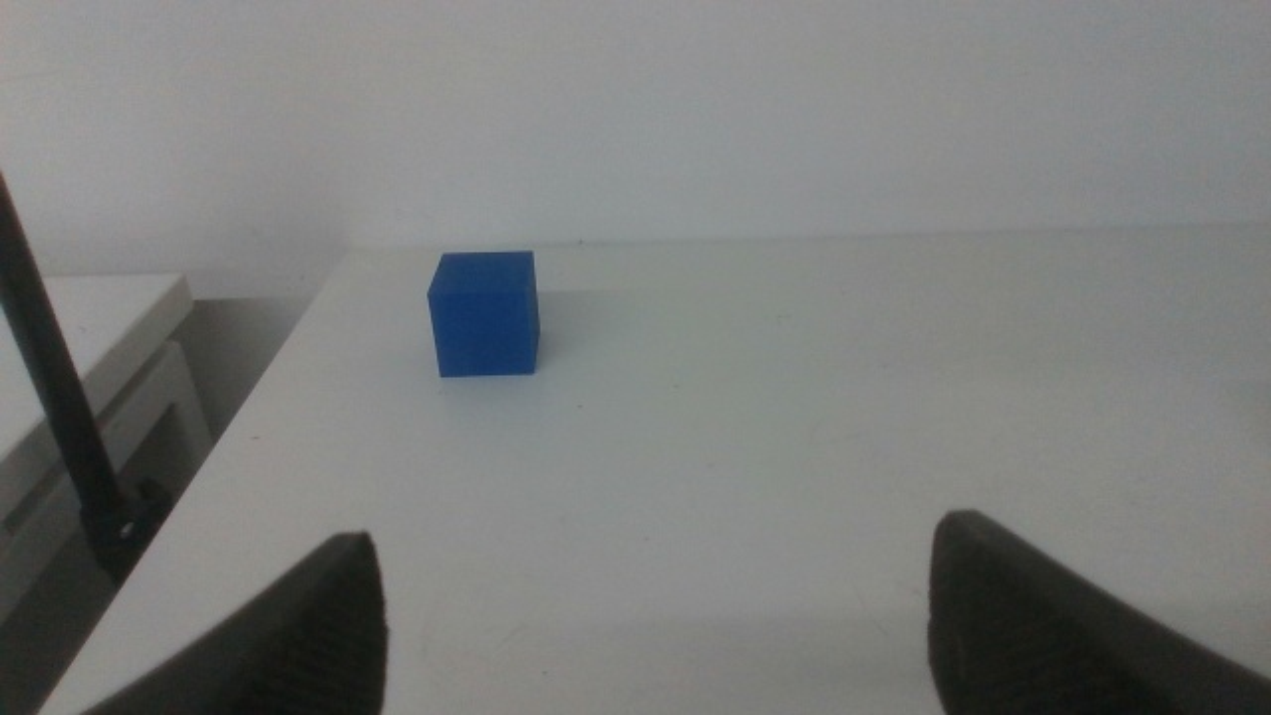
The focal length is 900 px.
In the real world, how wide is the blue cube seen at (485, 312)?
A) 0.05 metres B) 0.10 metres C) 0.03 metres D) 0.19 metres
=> A)
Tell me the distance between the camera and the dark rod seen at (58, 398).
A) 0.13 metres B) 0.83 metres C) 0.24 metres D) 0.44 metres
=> D)
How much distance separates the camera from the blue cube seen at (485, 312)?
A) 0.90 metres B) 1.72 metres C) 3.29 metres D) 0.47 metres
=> D)
